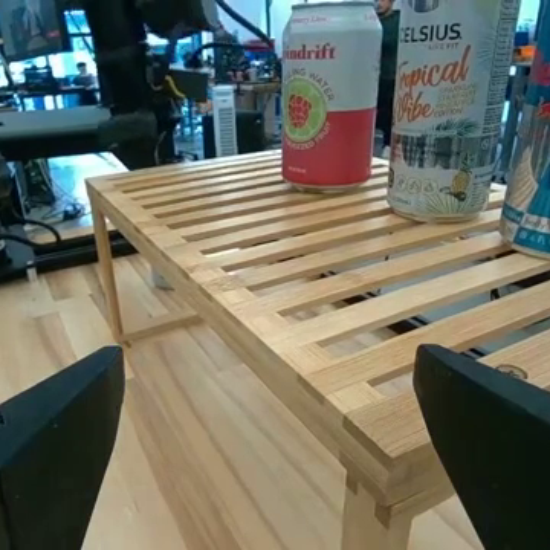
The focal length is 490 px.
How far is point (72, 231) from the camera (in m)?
0.850
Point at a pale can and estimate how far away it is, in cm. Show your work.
Location: (454, 31)
Edge pixels: (395, 105), (501, 113)
Apparent size = √((501 − 395)² + (113 − 105)²) = 106 px
Actual size ≈ 5.4 cm
Depth = focal length × actual size ÷ apparent size = 490 × 5.4 ÷ 106 = 25.0 cm
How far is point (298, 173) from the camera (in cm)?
35.2
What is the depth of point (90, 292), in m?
0.622
